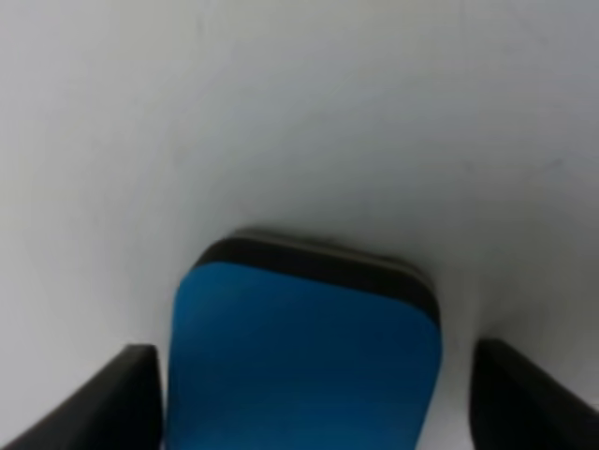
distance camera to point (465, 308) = 12.1 cm
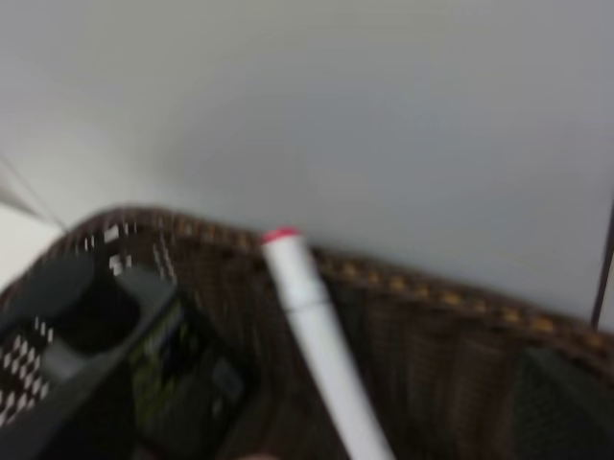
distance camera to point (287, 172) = 31.8 cm
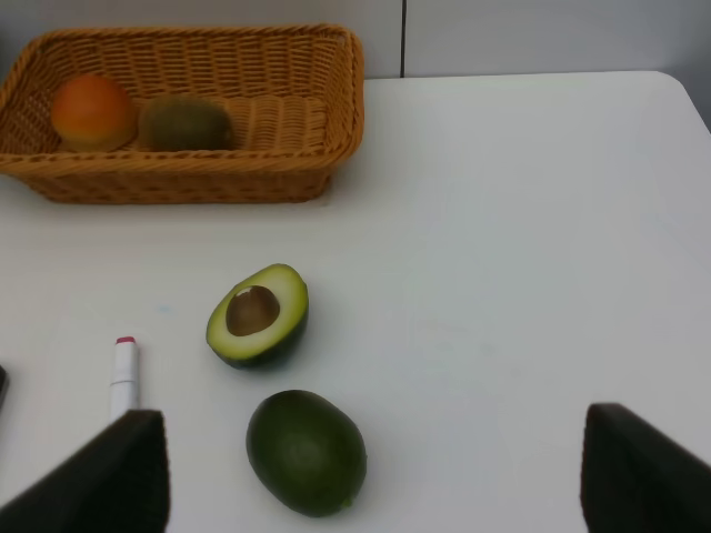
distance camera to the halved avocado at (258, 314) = 43.1 cm
